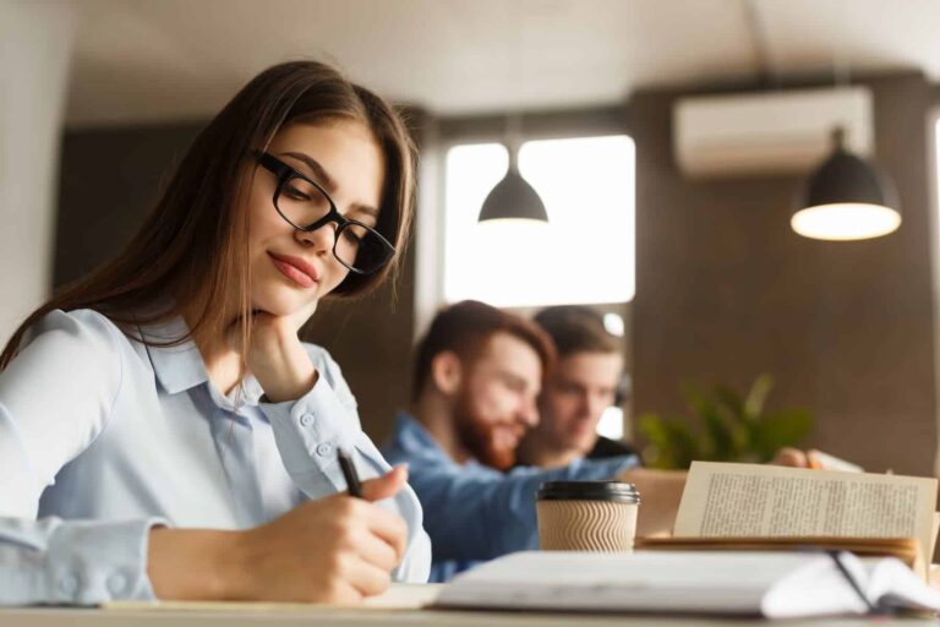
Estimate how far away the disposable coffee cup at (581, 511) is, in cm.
121.0
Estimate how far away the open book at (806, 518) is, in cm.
123.4
